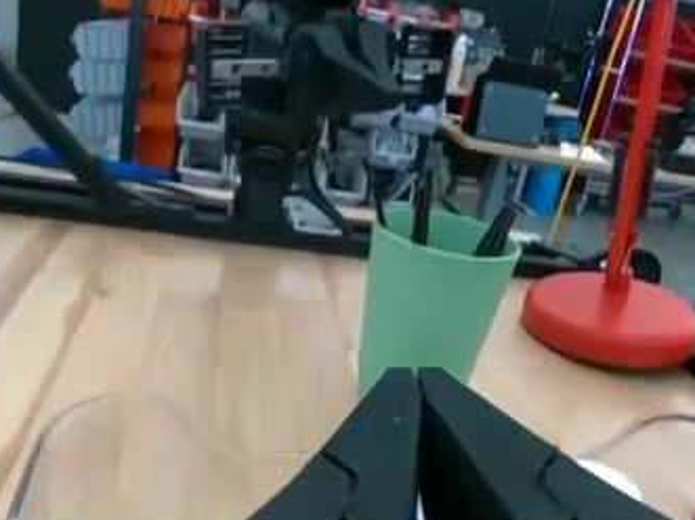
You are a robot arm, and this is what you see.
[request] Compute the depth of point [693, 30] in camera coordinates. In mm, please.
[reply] Depth: 3923 mm.
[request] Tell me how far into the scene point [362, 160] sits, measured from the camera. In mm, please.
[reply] 2207 mm.
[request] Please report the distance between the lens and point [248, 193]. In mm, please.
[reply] Roughly 662 mm from the viewpoint.
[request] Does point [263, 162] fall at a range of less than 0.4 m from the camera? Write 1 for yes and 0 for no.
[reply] 0
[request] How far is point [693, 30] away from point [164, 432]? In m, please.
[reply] approx 4.356 m
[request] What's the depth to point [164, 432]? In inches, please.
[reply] 14.4 in, roughly.
